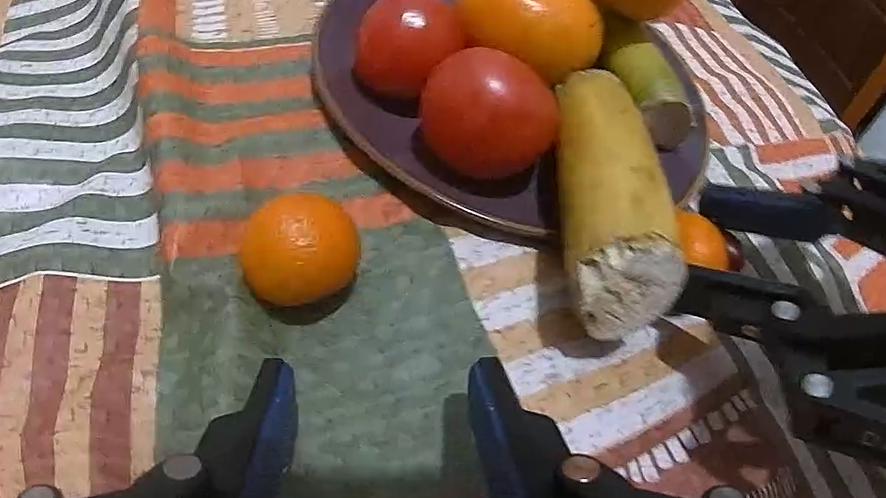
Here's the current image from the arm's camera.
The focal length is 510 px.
Q1. To bring the small mandarin over to the striped patchwork cloth near (70, 173), does the robot need to move it down or up in the image?
A1. up

Q2. Horizontally in the image, is the dark purple plate near (374, 132) on the left or the right of the striped patchwork cloth near (70, 173)?
A2. right

Q3. From the small mandarin, is the dark purple plate near (374, 132) down or up in the frame?
A3. up

Q4. From what you can see, is the small mandarin too wide to fit between fingers opened to 6 cm?
A4. no

